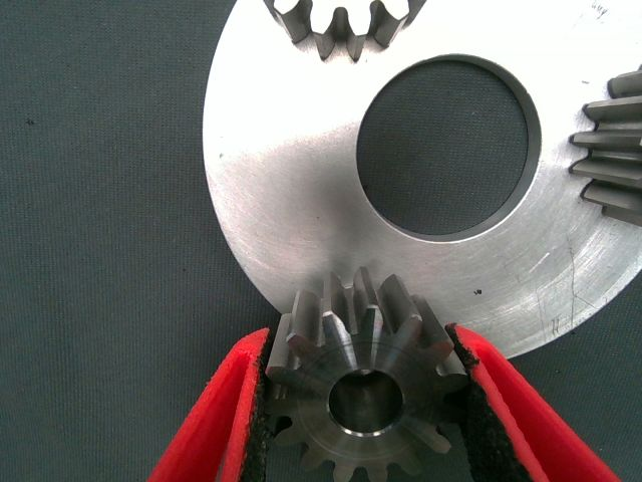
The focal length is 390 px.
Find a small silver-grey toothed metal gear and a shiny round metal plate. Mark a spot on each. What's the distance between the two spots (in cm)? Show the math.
Small silver-grey toothed metal gear: pixel (364, 366), depth ~ 7.7 cm
Shiny round metal plate: pixel (523, 276), depth ~ 11.0 cm
Gap across the image ~ 5.1 cm
Depth gap = 11.0 - 7.7 = 3.3 cm
Distance = sqrt(gap across the image**2 + depth gap**2) = sqrt(5.1**2 + 3.3**2) = 6.1 cm
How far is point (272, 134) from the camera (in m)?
0.10
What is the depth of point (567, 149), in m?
0.10
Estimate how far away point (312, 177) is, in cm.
10.5
